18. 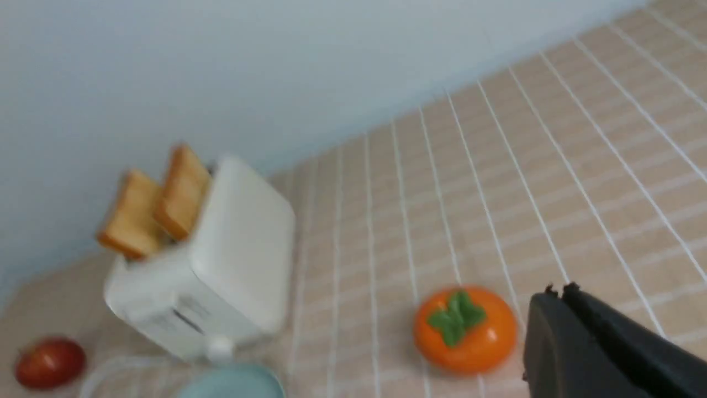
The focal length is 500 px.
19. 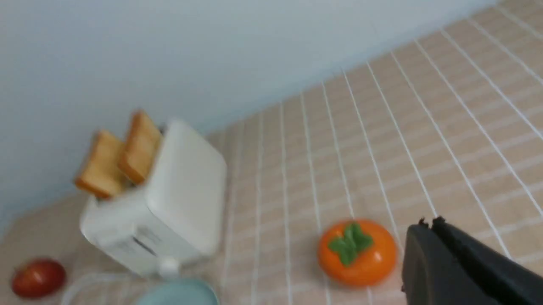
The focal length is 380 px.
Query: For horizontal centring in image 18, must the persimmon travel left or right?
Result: left
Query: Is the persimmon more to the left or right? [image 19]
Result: right
